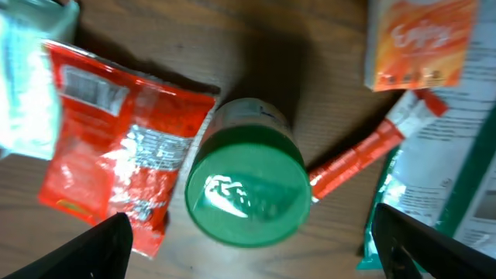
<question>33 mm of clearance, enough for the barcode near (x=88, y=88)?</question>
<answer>Yes</answer>
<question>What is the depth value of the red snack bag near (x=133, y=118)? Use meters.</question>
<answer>Approx. 0.167 m</answer>
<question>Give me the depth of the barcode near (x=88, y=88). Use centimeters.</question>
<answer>Approx. 16.5 cm</answer>
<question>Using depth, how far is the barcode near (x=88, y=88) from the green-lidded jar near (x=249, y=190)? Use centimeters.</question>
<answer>Approx. 12.9 cm</answer>
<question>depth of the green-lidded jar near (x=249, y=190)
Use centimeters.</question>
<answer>Approx. 11.8 cm</answer>
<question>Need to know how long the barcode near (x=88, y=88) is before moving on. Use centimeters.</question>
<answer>Approx. 4.1 cm</answer>
